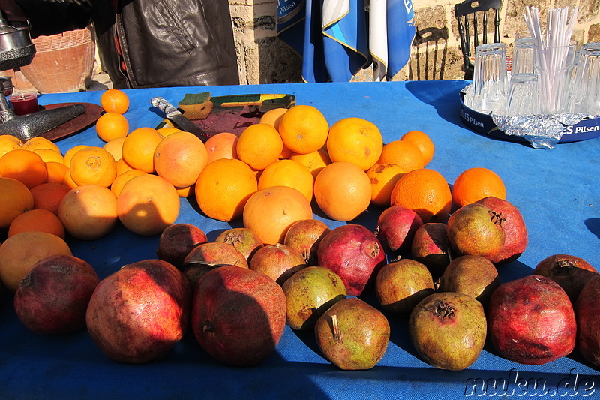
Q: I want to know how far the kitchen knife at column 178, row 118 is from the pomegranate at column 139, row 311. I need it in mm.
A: ~510 mm
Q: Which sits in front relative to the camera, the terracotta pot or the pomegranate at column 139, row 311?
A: I'd say the pomegranate.
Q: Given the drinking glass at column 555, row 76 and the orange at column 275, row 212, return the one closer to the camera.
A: The nearer one is the orange.
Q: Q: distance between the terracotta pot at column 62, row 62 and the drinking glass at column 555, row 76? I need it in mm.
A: They're about 2053 mm apart.
